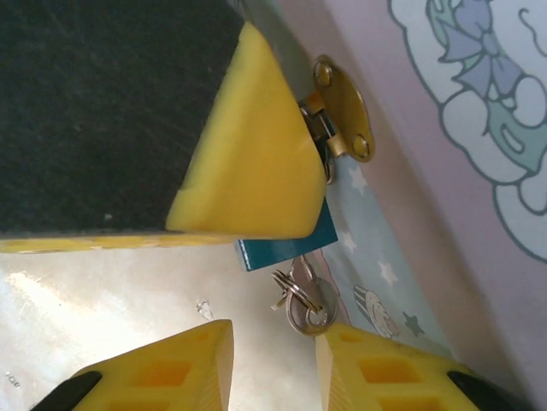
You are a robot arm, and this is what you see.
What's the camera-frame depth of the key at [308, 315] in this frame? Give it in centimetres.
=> 8.6 centimetres, roughly.
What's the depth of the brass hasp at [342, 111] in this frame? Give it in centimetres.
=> 6.8 centimetres, roughly.
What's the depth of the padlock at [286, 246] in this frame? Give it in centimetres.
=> 7.5 centimetres, roughly.
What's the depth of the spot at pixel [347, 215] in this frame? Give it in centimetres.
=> 8.5 centimetres, roughly.
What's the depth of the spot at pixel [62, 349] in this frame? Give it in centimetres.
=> 14.3 centimetres, roughly.
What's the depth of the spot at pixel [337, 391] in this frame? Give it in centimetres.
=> 6.6 centimetres, roughly.
